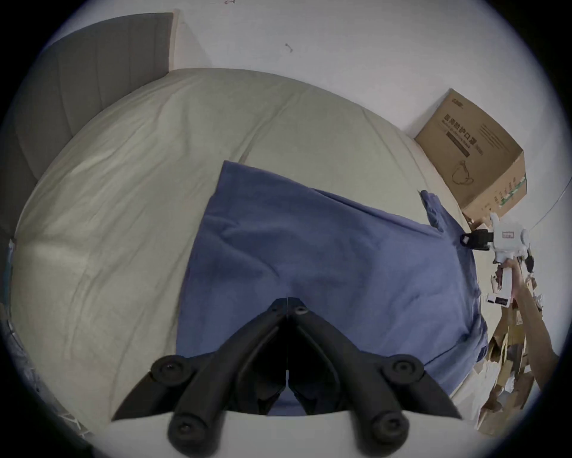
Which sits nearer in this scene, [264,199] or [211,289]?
[211,289]

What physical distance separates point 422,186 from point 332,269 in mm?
444

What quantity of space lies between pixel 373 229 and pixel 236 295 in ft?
0.640

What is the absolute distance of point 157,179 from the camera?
0.528 feet

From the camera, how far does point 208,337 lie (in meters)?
0.107

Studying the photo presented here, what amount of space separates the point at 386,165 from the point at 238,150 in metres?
0.344

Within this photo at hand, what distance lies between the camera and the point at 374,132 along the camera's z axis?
0.476 meters

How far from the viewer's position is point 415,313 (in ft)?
0.561

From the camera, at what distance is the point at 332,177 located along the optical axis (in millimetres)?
249

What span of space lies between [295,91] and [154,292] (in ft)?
2.227

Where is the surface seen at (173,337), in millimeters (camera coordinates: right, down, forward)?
(-90, 86, 98)

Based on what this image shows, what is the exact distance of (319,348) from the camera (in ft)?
0.197

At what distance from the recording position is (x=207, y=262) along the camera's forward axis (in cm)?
13.7

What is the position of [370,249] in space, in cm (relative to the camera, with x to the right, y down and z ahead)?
(10.8, 2.6, 20.0)

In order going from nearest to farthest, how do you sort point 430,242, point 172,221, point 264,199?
point 172,221 → point 264,199 → point 430,242

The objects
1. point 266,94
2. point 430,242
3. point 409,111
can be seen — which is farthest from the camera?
point 409,111

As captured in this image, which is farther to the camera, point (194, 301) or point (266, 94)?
point (266, 94)

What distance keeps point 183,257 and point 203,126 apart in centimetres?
23.0

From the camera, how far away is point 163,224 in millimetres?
140

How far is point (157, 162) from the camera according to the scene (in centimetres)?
17.2

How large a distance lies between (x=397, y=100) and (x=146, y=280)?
3.941ft

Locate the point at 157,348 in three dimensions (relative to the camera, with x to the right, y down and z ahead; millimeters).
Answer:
(-103, 95, 87)

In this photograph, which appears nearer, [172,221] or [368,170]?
[172,221]
